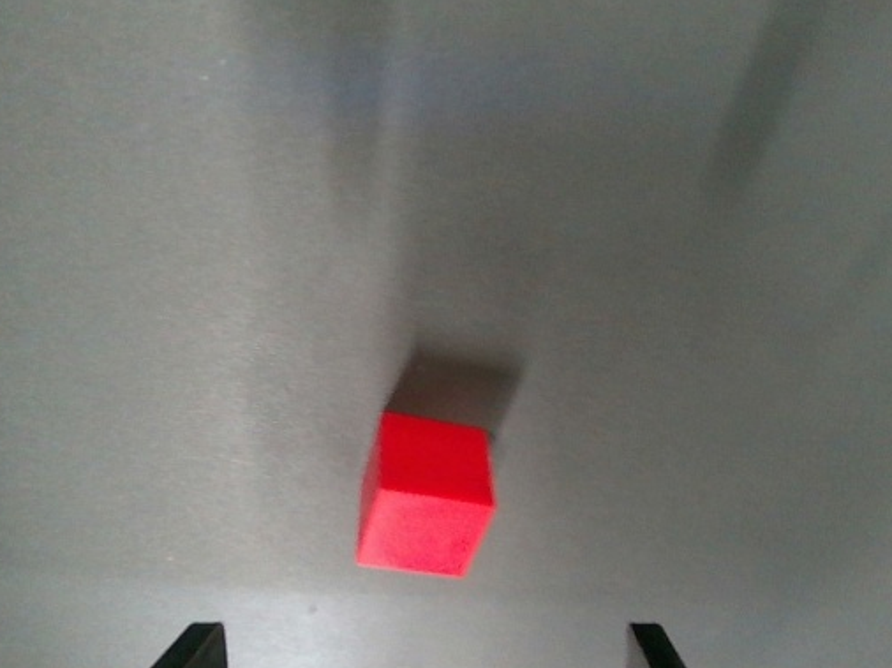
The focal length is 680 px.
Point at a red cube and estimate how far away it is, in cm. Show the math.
Pixel: (427, 510)
Opposite edges: (418, 571), (439, 421)
Apparent size = sqrt((439 - 418)**2 + (571 - 421)**2) = 151 px
Real size ~ 4.8 cm
Distance = focal length * real size / apparent size = 680 * 4.8 / 151 = 21.6 cm
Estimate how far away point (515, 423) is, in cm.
22.5
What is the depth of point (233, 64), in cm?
15.1
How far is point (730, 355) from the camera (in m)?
0.212
